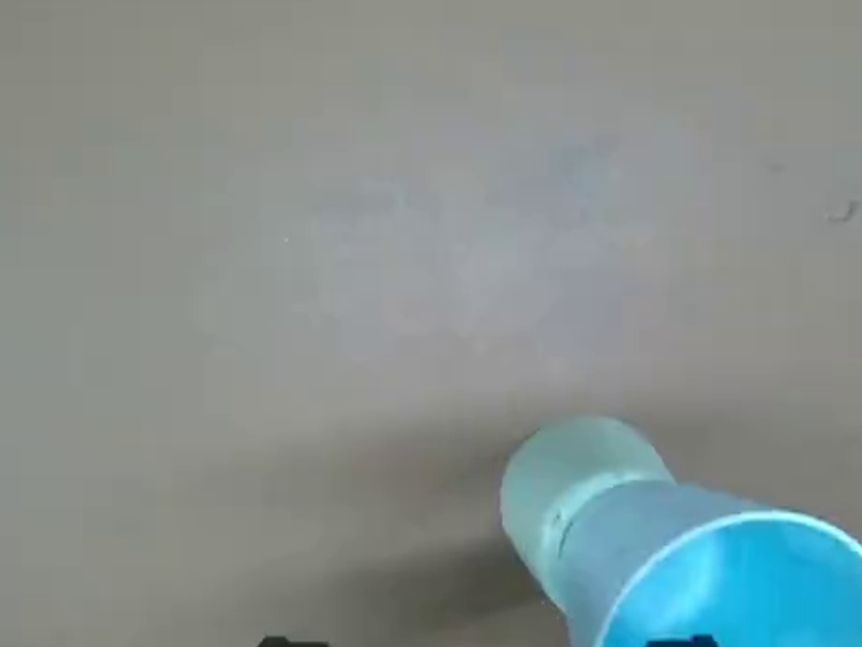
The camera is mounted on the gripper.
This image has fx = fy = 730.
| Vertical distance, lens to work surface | 0.314 m. |
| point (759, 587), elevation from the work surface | 0.113 m. |
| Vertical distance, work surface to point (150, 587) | 0.000 m. |
